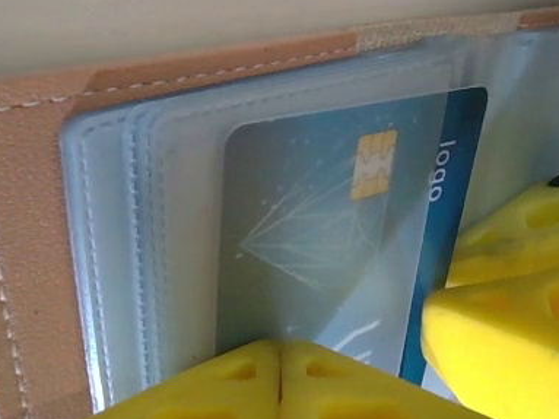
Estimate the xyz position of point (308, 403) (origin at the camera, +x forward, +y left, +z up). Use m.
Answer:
(0.073, -0.004, -0.024)

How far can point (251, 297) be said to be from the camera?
8.6cm

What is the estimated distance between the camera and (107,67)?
0.213 ft

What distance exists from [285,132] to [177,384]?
0.036 metres

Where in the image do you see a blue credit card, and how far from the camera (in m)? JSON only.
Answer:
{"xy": [317, 231], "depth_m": 0.088}

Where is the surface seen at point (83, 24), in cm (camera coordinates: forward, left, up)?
(6.4, 2.2, 2.1)

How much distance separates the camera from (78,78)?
0.063 metres

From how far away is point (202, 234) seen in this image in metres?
0.075

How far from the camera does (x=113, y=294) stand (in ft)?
0.238

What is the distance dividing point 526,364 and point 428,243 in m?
0.027

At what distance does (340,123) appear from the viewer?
0.082m

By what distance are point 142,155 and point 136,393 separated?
35 mm

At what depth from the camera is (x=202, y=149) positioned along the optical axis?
70 mm

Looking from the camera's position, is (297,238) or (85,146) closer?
(85,146)

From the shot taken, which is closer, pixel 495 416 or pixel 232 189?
pixel 232 189

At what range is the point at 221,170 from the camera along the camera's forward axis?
0.238 ft

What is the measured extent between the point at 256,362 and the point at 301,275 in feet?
0.049

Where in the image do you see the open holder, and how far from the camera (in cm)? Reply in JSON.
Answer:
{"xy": [9, 245], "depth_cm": 6.5}
